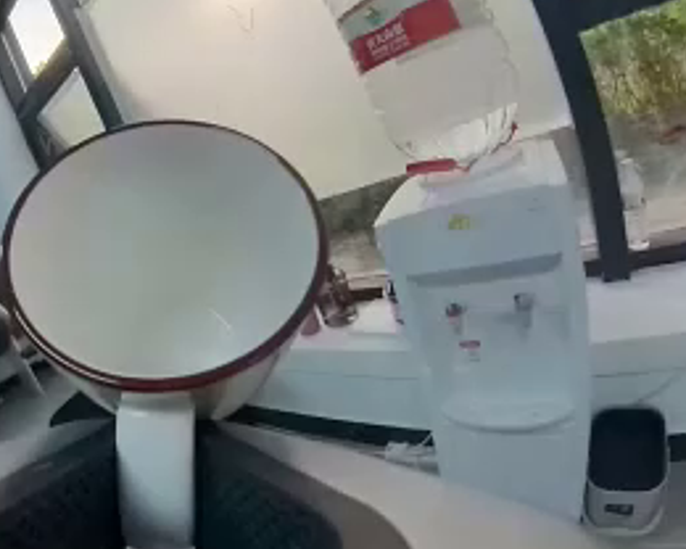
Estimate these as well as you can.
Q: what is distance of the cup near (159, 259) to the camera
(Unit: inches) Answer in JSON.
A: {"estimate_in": 3.6}
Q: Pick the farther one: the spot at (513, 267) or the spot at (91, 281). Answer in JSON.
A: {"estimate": "spot at (513, 267)"}
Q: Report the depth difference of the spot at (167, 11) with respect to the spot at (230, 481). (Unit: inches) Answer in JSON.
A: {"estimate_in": 48.2}
